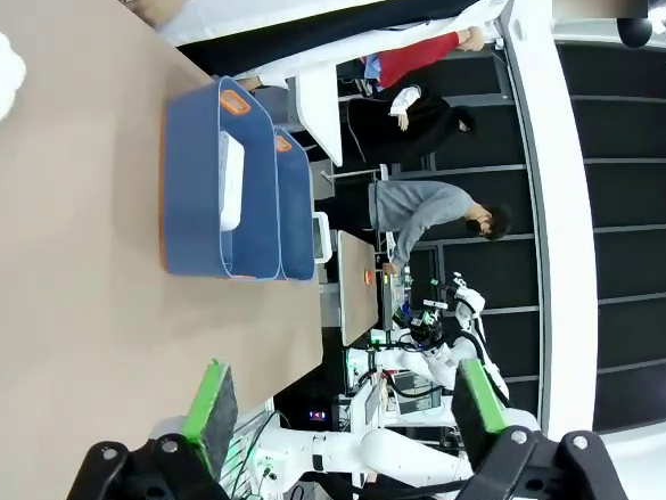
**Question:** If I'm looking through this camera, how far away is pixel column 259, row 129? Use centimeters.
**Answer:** 67.1 cm

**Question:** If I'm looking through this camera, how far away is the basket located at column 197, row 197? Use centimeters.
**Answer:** 48.4 cm

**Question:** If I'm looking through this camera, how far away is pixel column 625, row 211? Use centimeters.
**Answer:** 352.9 cm

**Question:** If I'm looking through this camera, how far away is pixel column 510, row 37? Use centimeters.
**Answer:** 399.7 cm

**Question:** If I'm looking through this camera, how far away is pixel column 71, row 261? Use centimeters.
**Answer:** 35.0 cm

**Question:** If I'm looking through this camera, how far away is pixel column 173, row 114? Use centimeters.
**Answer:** 51.5 cm

